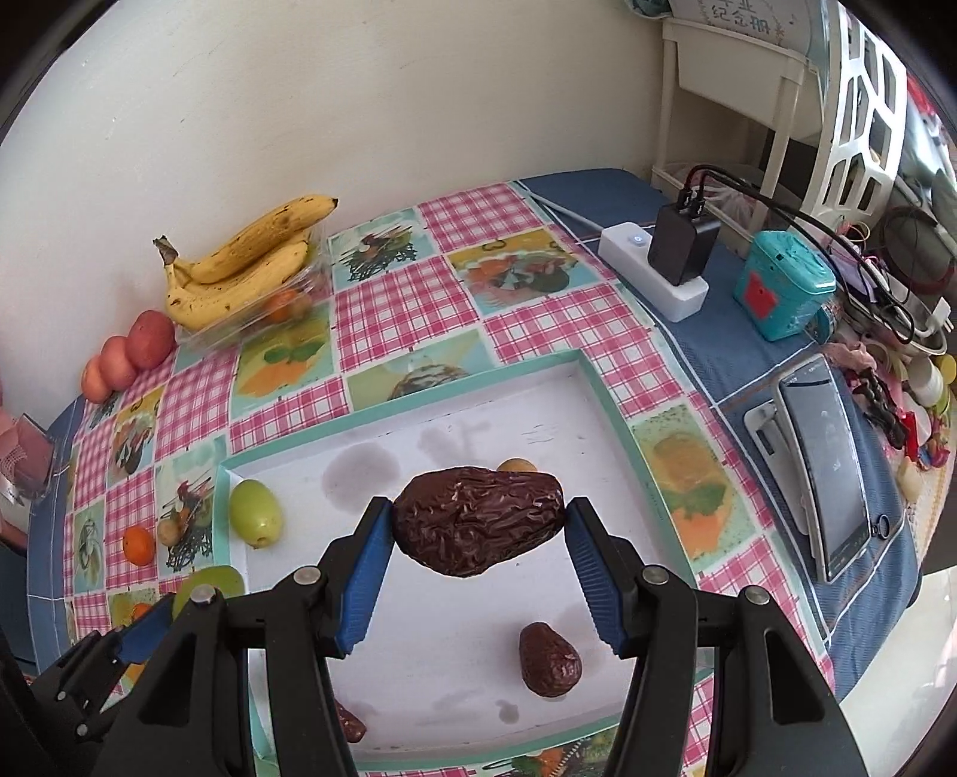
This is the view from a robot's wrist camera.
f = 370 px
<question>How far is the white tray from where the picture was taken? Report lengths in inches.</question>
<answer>That's 6.7 inches.</answer>
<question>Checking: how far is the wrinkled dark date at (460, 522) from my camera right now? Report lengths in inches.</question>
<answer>3.8 inches or so.</answer>
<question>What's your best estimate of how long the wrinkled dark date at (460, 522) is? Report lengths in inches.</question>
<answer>I make the wrinkled dark date at (460, 522) about 2.0 inches.</answer>
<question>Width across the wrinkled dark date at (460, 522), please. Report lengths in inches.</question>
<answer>1.3 inches or so.</answer>
